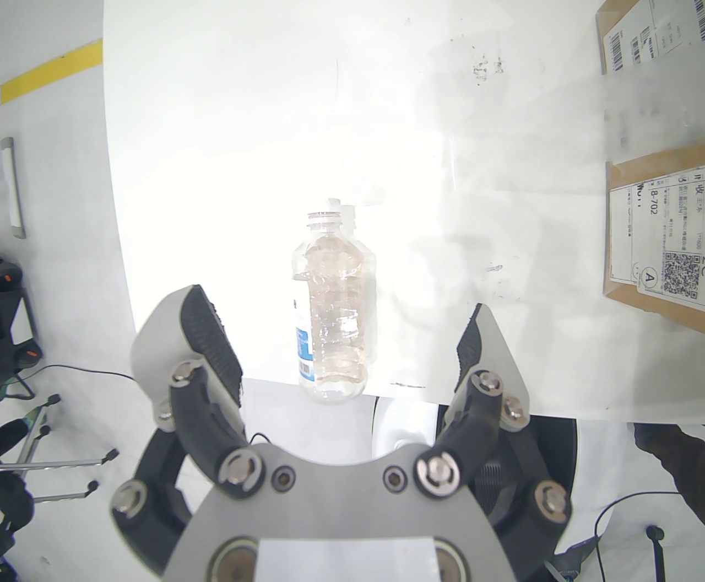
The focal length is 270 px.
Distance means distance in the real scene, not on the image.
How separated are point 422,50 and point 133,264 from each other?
390 millimetres

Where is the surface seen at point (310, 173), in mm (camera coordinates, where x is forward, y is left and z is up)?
(253, 31, 116)

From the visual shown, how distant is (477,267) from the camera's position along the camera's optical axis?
0.793 ft

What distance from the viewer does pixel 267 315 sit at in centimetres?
29.8

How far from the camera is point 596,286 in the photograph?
22.3 centimetres

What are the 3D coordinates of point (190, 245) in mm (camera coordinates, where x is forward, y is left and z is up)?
(299, 175, 55)

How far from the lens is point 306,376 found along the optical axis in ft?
0.771

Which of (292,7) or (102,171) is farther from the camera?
(102,171)

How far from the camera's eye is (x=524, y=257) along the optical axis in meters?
0.231

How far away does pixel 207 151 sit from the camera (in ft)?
0.881

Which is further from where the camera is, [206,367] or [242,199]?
[242,199]

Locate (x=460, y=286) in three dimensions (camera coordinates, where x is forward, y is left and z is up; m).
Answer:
(0.249, -0.112, 0.007)

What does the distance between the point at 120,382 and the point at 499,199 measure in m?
1.688

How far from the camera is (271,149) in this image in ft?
0.835

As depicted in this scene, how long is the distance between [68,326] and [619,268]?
192.7 centimetres

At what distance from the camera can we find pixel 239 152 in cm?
26.2

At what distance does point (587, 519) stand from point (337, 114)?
3.174 feet

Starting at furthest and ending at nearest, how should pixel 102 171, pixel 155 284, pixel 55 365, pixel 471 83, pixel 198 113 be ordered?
1. pixel 55 365
2. pixel 102 171
3. pixel 155 284
4. pixel 198 113
5. pixel 471 83

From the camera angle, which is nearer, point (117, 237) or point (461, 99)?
point (461, 99)

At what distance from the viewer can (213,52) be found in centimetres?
24.3

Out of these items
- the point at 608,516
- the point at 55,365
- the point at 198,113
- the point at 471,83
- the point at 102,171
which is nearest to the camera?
the point at 471,83

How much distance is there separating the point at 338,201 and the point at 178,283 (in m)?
0.218

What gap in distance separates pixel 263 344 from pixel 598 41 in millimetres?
419
